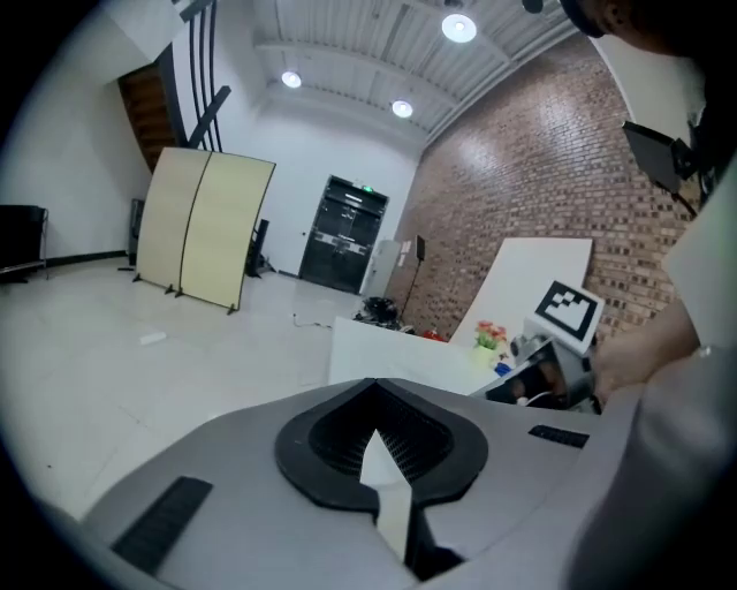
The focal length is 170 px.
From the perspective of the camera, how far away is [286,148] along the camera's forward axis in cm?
398.7

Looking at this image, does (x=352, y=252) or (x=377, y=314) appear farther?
(x=352, y=252)

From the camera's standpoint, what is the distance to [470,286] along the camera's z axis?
6.564 ft

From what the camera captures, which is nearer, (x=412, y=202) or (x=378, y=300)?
(x=378, y=300)

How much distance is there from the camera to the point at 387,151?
4738 millimetres

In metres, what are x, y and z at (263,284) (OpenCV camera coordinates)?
(-2.355, -0.217, 3.400)

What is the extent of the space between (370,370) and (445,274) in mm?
2461

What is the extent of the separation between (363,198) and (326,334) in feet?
14.747

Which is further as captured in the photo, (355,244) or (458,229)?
(355,244)

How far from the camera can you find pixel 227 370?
1047mm

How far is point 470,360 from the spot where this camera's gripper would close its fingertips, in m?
0.742

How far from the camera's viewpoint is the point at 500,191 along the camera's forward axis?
1752mm

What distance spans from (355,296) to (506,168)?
15.531 feet

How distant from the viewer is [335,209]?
4952mm

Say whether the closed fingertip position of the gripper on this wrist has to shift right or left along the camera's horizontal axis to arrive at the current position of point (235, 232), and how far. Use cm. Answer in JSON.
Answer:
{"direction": "left", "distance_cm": 158.3}

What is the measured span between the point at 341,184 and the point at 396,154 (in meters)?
2.146

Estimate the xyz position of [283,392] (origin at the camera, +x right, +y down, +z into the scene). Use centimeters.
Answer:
(-65.6, 72.9, 111.2)

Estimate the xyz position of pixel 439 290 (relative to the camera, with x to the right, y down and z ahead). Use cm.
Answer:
(102.7, -4.8, 258.4)

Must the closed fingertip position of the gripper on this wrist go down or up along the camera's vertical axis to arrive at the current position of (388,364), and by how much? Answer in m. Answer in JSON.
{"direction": "down", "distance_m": 0.142}

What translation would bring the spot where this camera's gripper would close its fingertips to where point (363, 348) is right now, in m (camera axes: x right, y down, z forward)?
(-0.035, 0.111, 0.400)

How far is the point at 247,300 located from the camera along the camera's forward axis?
235.6 centimetres

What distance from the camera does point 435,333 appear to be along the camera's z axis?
238.2 cm

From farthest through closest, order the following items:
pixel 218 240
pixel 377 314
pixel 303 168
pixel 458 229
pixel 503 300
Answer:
1. pixel 303 168
2. pixel 377 314
3. pixel 458 229
4. pixel 218 240
5. pixel 503 300

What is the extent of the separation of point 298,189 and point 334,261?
2.430 metres

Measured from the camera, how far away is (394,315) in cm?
372.6

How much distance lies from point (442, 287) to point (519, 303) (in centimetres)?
138.2

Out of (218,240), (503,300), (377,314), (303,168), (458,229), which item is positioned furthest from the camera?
(303,168)
